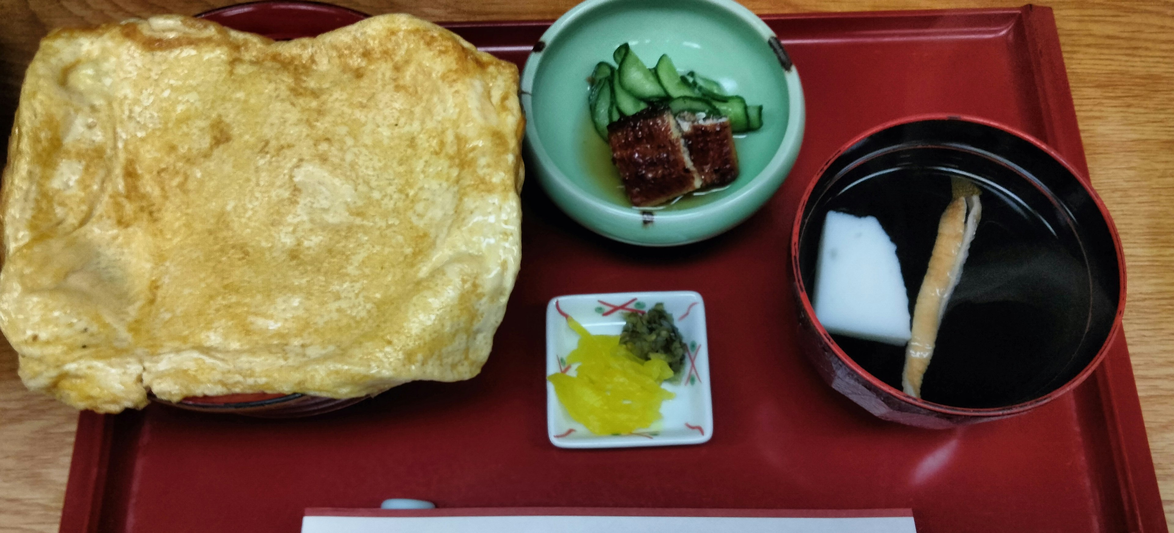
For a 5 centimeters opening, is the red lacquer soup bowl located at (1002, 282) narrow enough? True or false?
false
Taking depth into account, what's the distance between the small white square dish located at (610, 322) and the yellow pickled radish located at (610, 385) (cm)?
roughly 3.4 centimeters
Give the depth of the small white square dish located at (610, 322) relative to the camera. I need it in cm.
Around 33.1 centimeters.
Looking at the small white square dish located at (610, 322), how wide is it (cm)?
7.3 centimeters or so.
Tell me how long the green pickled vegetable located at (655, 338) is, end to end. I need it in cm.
3.1 centimeters end to end.
